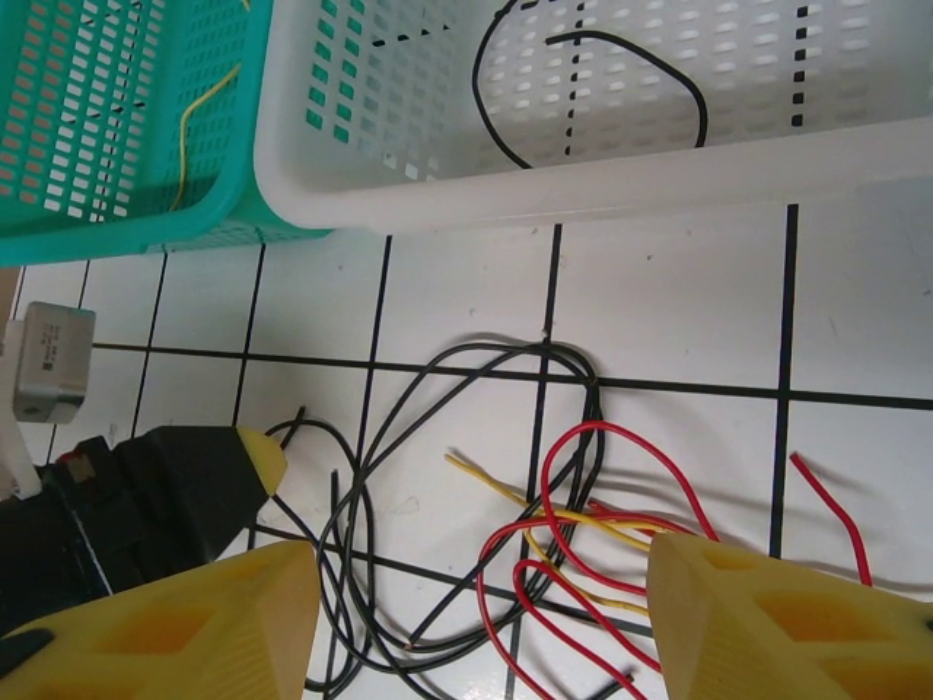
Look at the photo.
| fingertips → the white basket at x=373, y=142 | 22.0cm |
